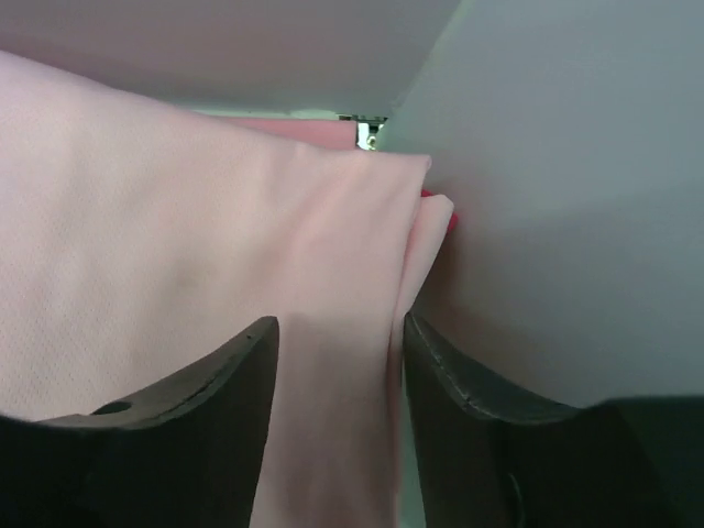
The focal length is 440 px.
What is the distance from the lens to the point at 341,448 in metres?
0.150

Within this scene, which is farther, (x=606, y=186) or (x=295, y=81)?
(x=295, y=81)

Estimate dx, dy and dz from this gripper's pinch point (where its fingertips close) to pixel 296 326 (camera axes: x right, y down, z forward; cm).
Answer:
(-1.5, 0.2, 0.7)

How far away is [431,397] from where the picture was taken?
94 mm

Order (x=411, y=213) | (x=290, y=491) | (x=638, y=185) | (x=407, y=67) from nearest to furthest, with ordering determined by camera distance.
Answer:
(x=638, y=185) < (x=290, y=491) < (x=411, y=213) < (x=407, y=67)

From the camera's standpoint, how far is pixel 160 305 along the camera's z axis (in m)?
0.147

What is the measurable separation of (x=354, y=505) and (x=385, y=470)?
16mm

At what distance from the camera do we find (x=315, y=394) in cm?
15.2

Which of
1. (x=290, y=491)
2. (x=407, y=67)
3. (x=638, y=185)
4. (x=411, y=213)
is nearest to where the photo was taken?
(x=638, y=185)

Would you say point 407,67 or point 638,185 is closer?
point 638,185

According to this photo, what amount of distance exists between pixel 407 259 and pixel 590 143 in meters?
0.071

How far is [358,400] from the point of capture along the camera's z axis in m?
0.154

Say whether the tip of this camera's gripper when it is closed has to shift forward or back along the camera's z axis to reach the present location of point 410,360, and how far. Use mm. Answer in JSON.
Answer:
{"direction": "back", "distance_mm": 23}

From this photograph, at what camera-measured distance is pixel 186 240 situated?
0.156m

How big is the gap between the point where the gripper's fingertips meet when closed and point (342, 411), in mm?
32

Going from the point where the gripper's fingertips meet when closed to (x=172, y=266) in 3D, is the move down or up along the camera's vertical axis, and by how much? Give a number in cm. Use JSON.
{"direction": "up", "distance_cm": 1.9}

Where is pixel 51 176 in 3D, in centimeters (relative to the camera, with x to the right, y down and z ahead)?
(-10.1, -3.0, 14.3)

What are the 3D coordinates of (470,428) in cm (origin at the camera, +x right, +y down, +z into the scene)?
(1.7, 2.3, 6.2)

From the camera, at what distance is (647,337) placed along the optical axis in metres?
0.122

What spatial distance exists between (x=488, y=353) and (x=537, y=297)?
42mm

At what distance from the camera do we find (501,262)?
183mm

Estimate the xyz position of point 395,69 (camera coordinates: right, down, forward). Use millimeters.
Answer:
(23, -111, 243)

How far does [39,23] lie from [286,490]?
0.227 m

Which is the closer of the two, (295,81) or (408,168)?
(408,168)

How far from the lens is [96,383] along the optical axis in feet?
0.442

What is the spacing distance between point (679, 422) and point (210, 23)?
230mm

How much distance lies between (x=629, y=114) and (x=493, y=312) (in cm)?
9.6
